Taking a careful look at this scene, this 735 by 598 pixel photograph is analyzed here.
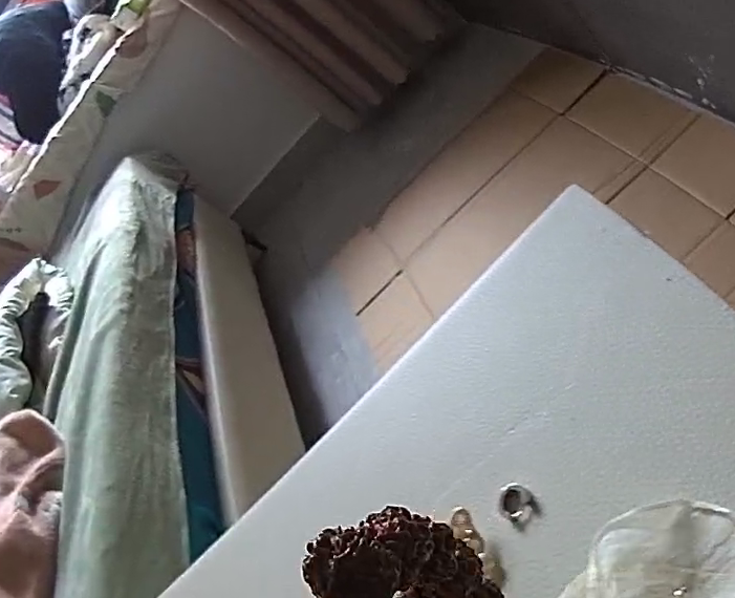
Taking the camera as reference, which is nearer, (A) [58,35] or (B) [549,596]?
(B) [549,596]

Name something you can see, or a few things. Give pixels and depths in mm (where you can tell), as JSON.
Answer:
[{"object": "brown seed-bead bracelet", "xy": [371, 566]}, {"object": "white table", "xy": [686, 387], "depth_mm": 197}, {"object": "small ring", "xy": [518, 503]}]

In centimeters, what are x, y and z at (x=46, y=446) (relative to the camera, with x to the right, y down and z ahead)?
(-37.5, 15.8, 67.6)

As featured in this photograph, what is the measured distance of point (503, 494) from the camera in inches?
8.95

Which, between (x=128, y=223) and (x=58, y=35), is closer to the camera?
(x=128, y=223)

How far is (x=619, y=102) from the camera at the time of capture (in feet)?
3.341

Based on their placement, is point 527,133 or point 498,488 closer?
point 498,488

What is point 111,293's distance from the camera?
3.007 ft

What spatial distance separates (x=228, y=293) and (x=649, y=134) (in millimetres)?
790

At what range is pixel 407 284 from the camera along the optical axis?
1175 millimetres

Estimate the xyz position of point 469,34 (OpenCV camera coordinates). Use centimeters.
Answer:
(26.2, -69.7, 156.7)

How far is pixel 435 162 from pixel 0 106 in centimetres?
172.1

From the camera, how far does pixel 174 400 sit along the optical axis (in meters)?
0.810

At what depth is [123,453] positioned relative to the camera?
0.620 m

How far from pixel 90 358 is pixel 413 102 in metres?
1.074

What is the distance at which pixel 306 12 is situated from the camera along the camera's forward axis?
1.431 metres

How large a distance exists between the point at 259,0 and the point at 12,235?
36.15 inches

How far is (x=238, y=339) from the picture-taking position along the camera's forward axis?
108.0 cm
